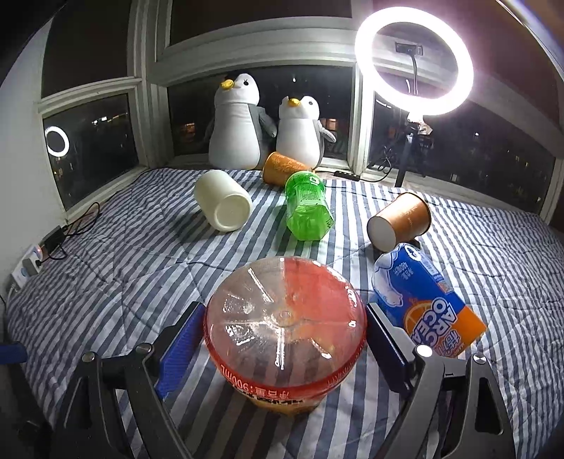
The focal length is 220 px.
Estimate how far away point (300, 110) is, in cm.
46.0
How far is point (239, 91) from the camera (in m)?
0.446
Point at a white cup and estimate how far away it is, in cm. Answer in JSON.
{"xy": [226, 204], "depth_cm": 30.0}
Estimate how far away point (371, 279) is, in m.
0.249
